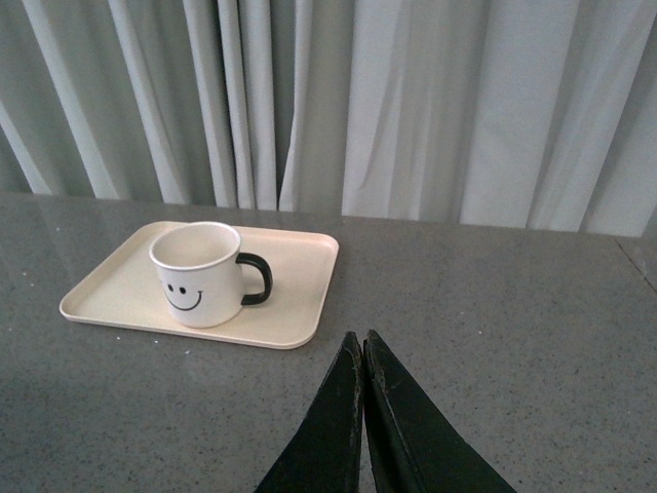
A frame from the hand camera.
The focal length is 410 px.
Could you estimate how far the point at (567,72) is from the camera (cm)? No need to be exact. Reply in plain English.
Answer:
The camera is 49 centimeters from the point at (567,72).
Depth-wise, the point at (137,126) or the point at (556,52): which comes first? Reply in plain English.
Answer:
The point at (556,52) is nearer.
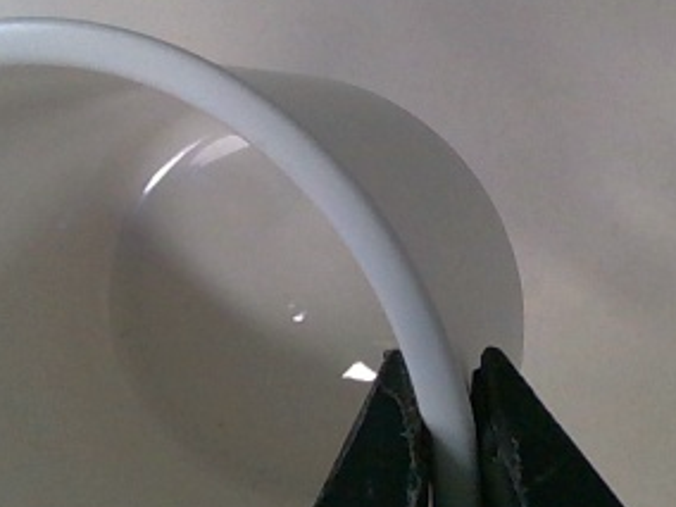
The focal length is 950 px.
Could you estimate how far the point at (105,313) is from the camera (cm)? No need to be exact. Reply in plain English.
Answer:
The camera is 19 centimeters from the point at (105,313).
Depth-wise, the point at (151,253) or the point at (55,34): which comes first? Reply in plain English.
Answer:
The point at (55,34) is nearer.
